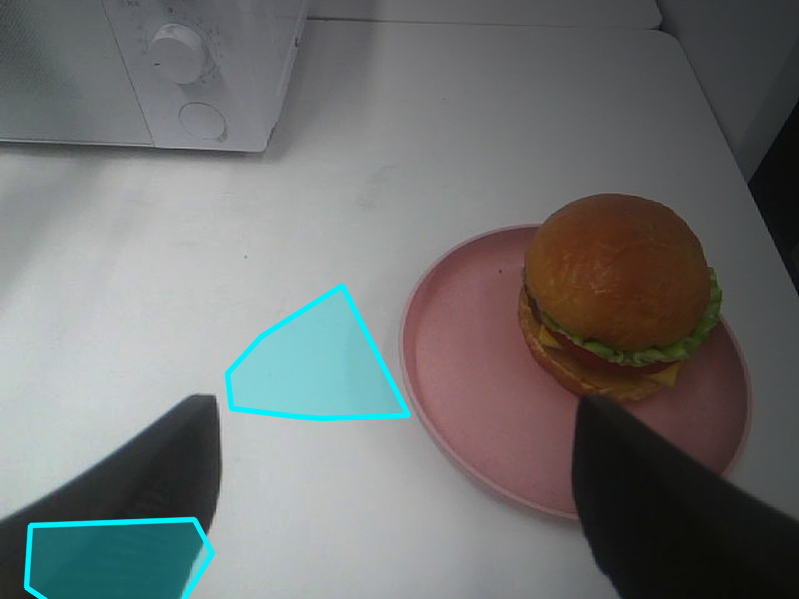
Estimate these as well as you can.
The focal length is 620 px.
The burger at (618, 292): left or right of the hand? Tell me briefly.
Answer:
The burger at (618, 292)? right.
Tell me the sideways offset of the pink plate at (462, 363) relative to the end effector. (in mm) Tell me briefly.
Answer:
Should be 46 mm right.
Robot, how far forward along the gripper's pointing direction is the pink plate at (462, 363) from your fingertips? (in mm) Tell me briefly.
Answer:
254 mm ahead.
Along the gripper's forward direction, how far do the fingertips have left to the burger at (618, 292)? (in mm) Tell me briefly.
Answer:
The burger at (618, 292): 205 mm.
